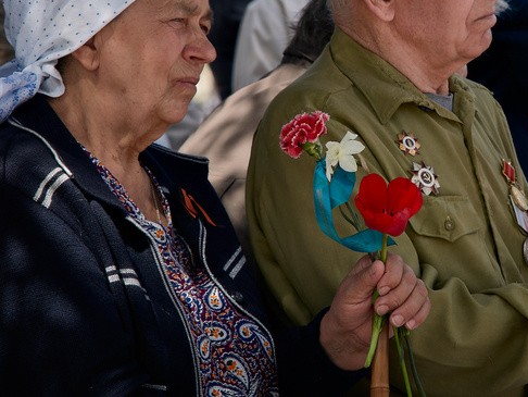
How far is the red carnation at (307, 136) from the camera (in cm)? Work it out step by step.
Endpoints: (279, 132), (326, 132)
True size ~ 9.0 cm
Size in pixels = 326 - 279 = 47 px
Focal length ~ 2480 px
Depth = focal length * true size / size in pixels = 2480 * 9.0 / 47 = 474.9 cm
